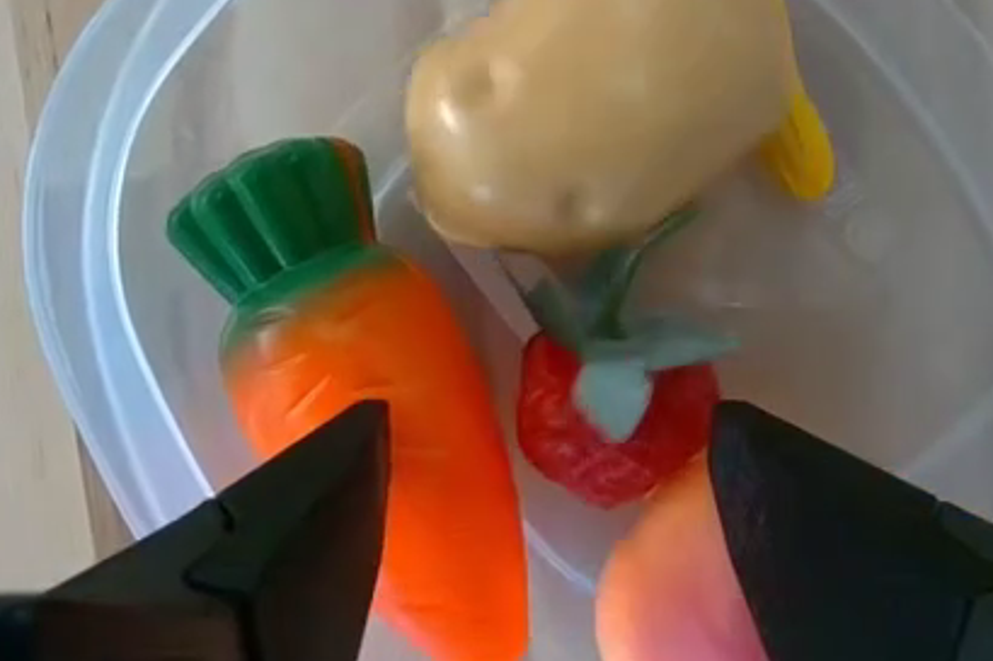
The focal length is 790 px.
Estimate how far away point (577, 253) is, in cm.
11.7
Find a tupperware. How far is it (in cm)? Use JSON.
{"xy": [991, 313], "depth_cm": 13.9}
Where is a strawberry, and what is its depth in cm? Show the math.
Pixel: (621, 391)
Edges: (516, 428), (704, 332)
Size in pixels = sqrt((704 - 516)**2 + (428 - 332)**2) = 211 px
Actual size ~ 3.3 cm
Distance = focal length * actual size / size in pixels = 790 * 3.3 / 211 = 12.4 cm
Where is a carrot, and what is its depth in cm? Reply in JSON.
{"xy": [340, 337], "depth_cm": 11.6}
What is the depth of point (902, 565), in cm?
6.6
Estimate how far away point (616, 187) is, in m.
0.109
